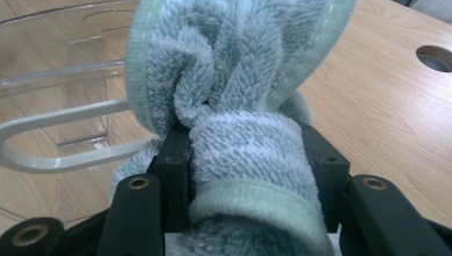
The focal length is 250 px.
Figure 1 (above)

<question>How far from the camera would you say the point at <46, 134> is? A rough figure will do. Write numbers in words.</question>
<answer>Twenty-four centimetres.</answer>
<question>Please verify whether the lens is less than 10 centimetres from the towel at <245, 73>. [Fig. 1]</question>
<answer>Yes.</answer>
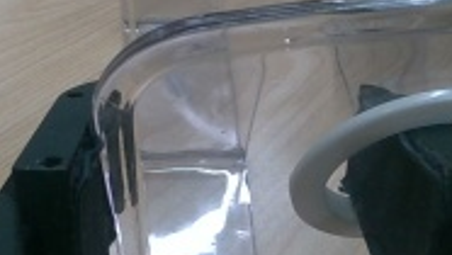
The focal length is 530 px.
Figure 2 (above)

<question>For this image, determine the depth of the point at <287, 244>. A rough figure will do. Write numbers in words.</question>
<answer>Twenty centimetres.</answer>
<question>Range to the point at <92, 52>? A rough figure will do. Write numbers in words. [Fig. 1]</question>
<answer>Thirty-one centimetres.</answer>
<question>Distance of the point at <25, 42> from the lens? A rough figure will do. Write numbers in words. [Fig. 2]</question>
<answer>Twenty-six centimetres.</answer>
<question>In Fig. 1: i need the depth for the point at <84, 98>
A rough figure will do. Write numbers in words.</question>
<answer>Twenty-seven centimetres.</answer>
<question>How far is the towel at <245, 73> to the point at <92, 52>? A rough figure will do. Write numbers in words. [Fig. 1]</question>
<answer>Thirty centimetres.</answer>
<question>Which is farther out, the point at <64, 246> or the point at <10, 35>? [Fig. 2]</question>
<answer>The point at <10, 35>.</answer>
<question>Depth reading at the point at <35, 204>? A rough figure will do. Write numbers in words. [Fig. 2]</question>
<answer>Eight centimetres.</answer>
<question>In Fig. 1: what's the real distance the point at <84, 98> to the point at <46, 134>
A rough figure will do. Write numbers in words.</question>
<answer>Five centimetres.</answer>
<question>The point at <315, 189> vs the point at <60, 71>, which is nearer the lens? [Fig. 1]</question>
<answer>The point at <315, 189>.</answer>
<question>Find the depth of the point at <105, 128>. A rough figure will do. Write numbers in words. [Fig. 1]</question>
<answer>Twenty-five centimetres.</answer>
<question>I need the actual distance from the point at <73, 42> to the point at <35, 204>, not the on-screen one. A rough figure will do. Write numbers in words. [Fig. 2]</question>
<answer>Twenty centimetres.</answer>
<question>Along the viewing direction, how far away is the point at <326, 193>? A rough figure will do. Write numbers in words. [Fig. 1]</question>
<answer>Eight centimetres.</answer>
